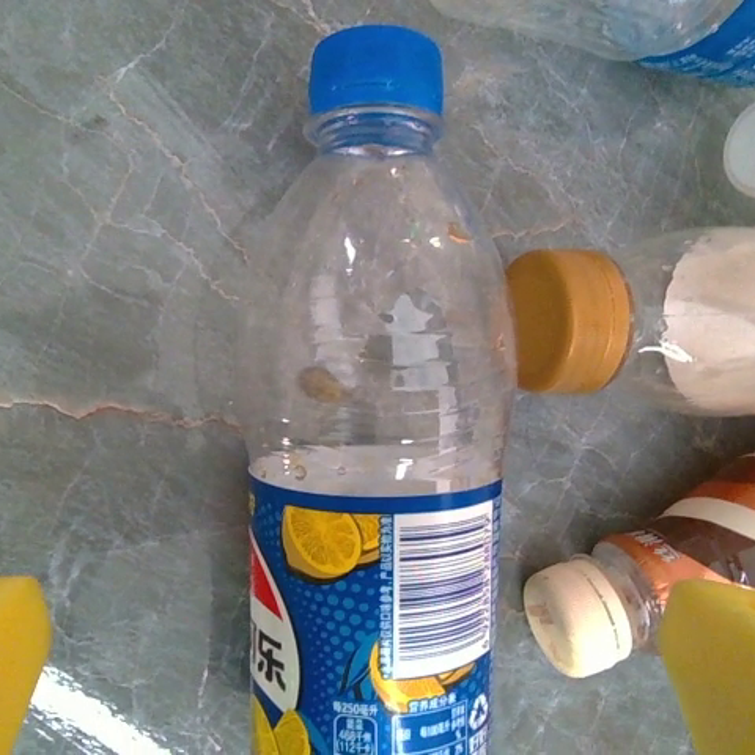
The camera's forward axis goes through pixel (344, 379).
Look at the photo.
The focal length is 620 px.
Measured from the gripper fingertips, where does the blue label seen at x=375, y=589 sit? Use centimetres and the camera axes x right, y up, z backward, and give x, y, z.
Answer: [0.5, -0.6, -2.6]
